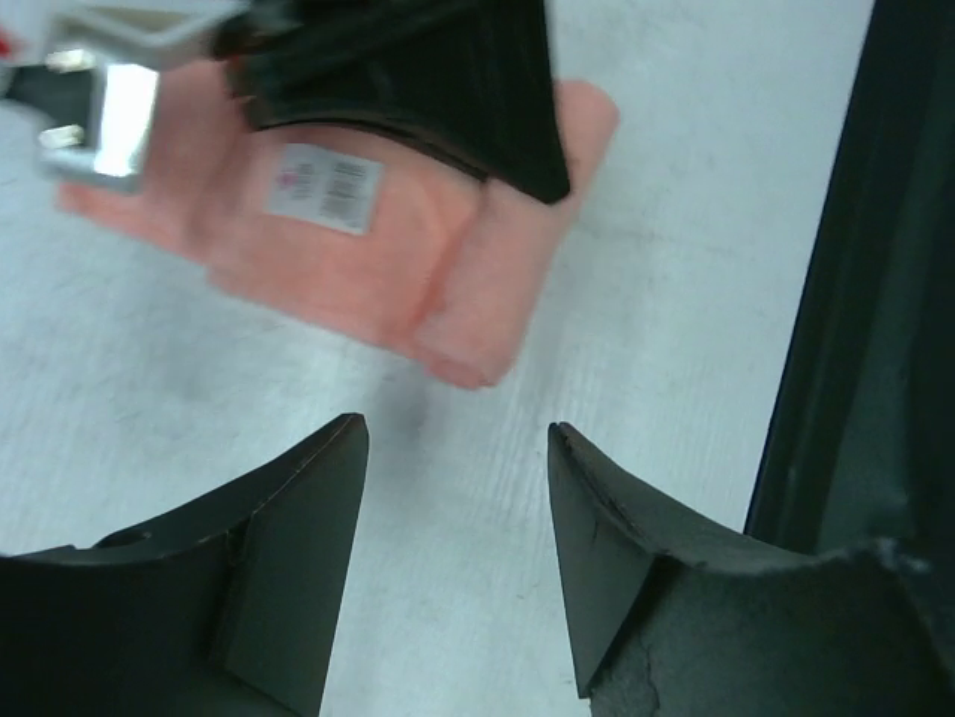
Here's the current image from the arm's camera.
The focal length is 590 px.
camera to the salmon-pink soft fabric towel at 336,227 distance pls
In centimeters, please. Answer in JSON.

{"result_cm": 22.2}

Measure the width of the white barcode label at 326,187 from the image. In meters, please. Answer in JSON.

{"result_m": 0.037}

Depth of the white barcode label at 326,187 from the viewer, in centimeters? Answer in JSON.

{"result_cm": 22.1}

